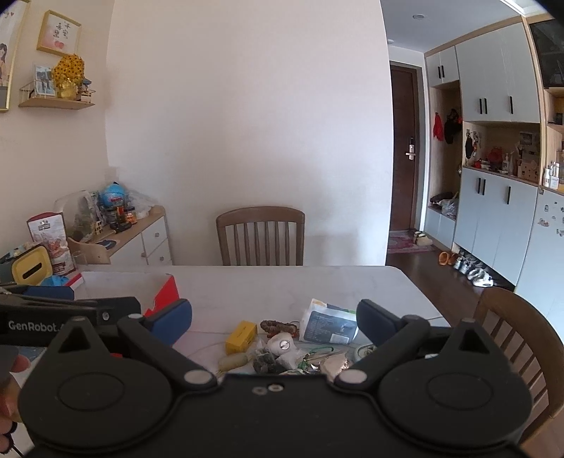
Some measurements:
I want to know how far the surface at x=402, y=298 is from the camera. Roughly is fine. Approx. 58 cm
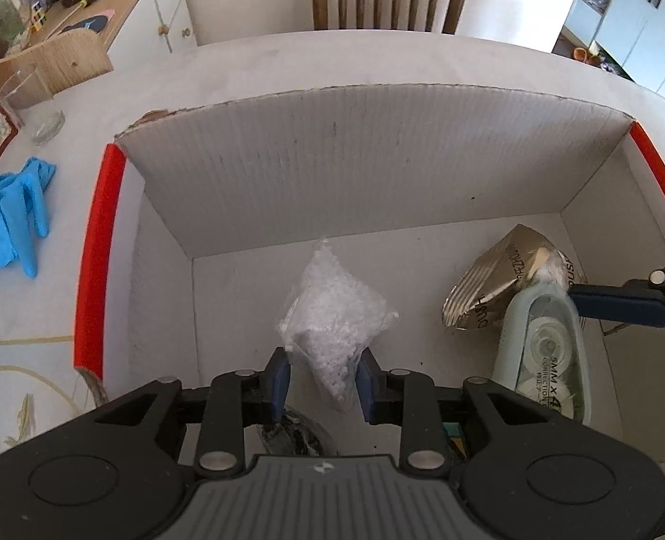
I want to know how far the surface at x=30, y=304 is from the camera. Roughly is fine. Approx. 20 cm
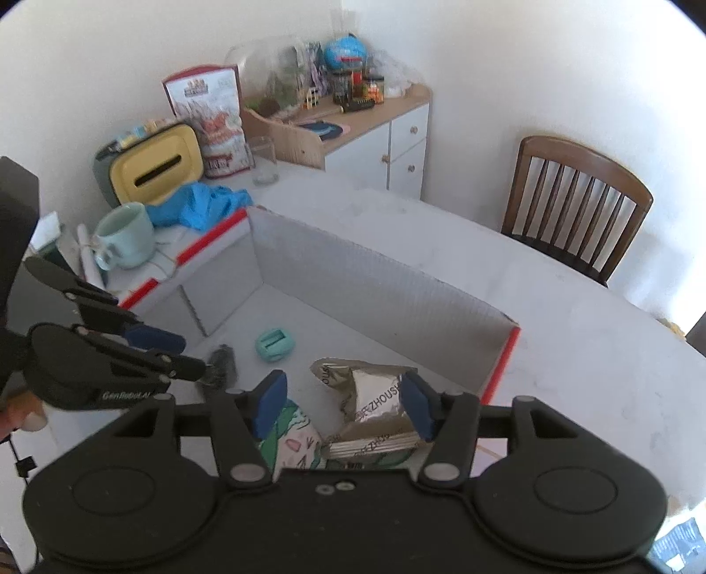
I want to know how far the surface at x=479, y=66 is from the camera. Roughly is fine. Approx. 75 cm
